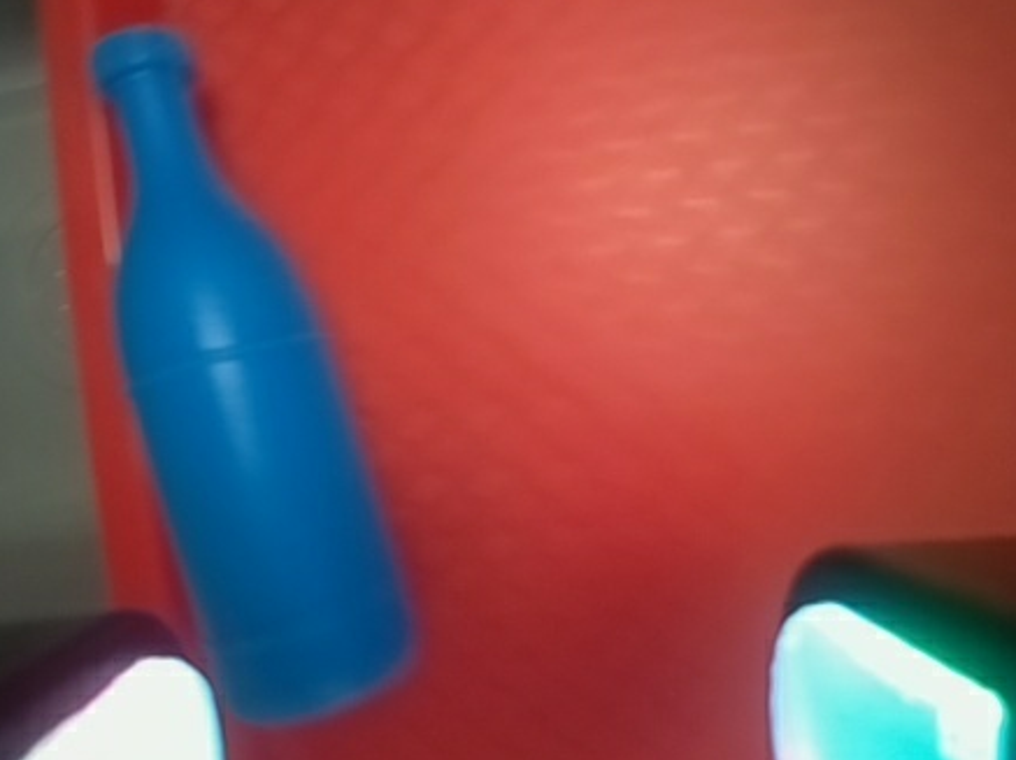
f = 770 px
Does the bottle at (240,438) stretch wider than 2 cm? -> yes
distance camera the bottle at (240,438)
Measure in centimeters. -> 11.5
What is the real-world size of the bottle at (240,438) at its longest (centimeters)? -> 11.2
